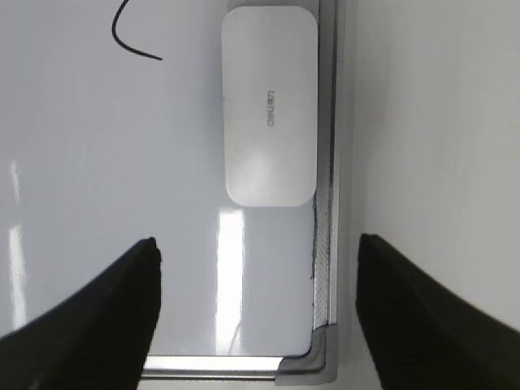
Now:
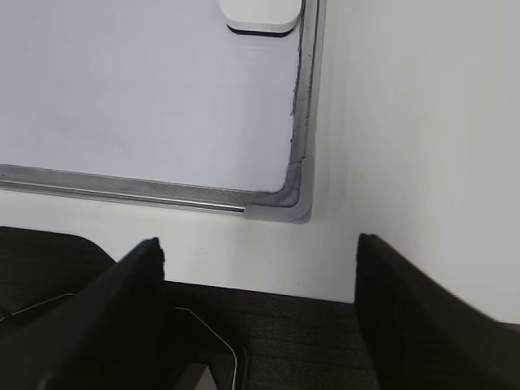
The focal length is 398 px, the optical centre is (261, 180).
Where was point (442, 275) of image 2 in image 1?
out of view
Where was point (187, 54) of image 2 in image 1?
[195, 216]
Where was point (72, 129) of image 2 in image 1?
hidden
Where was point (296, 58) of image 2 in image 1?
[311, 217]
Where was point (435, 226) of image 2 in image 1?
hidden
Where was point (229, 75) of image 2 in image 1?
[243, 239]
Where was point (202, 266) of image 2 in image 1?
out of view
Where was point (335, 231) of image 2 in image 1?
[358, 374]
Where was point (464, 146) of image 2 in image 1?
[480, 283]
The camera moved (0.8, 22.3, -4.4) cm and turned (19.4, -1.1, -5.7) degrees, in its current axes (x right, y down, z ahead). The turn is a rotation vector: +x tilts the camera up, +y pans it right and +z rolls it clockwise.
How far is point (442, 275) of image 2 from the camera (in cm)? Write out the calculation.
In image 1: out of view, so can't triangulate
Depth by eye ~ 28.6 cm
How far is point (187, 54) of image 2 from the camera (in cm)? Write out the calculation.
In image 1: (195, 216)
Lens distortion: small
Without the rotation = (195, 216) rotated by (-19.4, 1.1, 5.7) degrees = (187, 354)
Shift in y = 354 - 54 = 300 px
Pixels from centre = 354 - 180 = 174 px
Depth = (focal length * move down - pixels from centre * move ahead) / shift = (398 * 22.3 - 174 * (-4.4)) / 300 = (8875.4 - (-765.6)) / 300 = 9641 / 300 = 32.1 cm
